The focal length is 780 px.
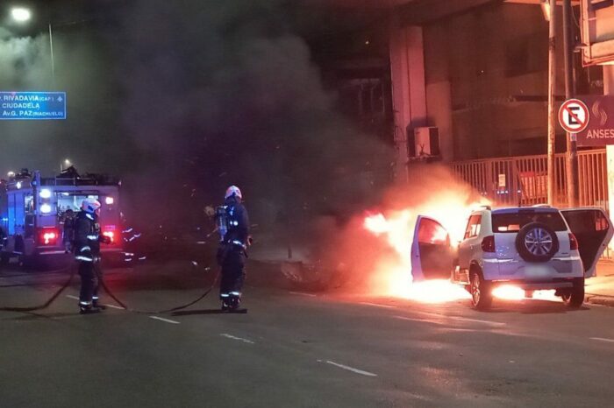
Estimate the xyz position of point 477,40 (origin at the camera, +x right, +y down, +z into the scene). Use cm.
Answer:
(518, -497, 2358)

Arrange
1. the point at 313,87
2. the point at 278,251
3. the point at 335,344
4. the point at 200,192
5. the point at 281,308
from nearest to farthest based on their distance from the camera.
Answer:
the point at 335,344 < the point at 281,308 < the point at 313,87 < the point at 278,251 < the point at 200,192

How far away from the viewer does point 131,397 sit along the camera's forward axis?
608 cm

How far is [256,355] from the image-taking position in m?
7.78

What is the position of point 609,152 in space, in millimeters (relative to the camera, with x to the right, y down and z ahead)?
(6333, -1075, 16266)

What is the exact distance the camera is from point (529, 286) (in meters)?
10.8

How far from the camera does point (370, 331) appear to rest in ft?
30.2

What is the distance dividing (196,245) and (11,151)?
797cm

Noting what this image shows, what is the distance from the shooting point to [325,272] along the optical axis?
1493 cm

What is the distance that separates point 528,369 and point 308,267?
890 cm

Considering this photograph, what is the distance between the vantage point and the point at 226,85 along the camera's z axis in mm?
16234

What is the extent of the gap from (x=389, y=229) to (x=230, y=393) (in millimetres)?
9104

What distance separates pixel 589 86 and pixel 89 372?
59.4ft

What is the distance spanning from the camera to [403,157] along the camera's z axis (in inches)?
874

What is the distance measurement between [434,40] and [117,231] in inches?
419

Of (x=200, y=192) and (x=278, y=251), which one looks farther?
(x=200, y=192)

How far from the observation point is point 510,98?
23.1 m

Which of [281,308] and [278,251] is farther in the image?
[278,251]

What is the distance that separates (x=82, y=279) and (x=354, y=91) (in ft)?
42.2

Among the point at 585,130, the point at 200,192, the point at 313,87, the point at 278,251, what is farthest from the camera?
the point at 200,192

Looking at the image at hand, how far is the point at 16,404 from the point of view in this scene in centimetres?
593

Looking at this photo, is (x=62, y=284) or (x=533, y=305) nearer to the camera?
(x=533, y=305)

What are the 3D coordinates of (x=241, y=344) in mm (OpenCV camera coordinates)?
(-707, 1522, 8391)
